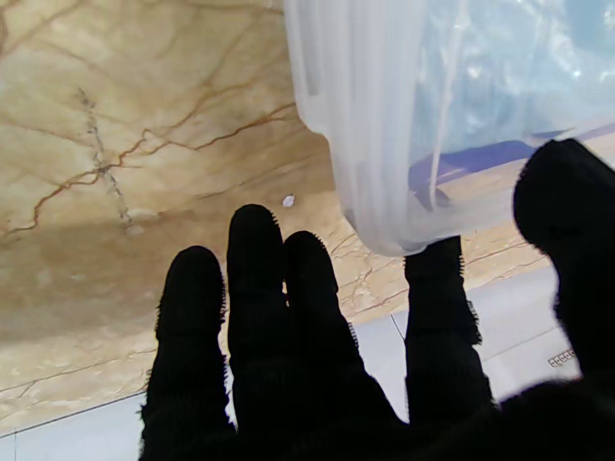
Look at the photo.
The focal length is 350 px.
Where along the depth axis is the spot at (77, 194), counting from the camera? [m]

about 0.14 meters

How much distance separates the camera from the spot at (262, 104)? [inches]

about 5 inches

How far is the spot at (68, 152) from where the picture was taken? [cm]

about 13 centimeters

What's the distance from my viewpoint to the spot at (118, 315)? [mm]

about 203 millimeters

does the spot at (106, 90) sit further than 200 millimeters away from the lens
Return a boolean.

false

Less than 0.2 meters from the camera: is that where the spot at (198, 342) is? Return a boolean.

true

